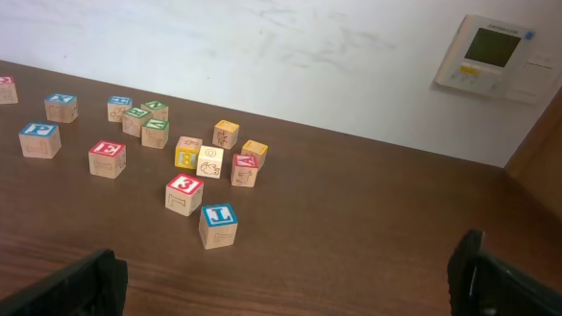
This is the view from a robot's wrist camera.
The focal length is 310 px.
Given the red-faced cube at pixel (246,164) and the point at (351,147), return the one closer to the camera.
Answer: The red-faced cube at pixel (246,164).
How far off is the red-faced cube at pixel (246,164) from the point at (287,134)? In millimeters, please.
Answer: 190 millimetres.
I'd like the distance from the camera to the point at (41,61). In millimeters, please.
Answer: 560 millimetres.
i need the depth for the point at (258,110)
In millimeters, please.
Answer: 618 millimetres.
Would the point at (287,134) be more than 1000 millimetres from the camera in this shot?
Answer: No.
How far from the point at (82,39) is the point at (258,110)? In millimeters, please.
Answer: 343 millimetres.
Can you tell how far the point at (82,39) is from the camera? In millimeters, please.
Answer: 542 millimetres.
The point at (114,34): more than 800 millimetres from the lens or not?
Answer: No.
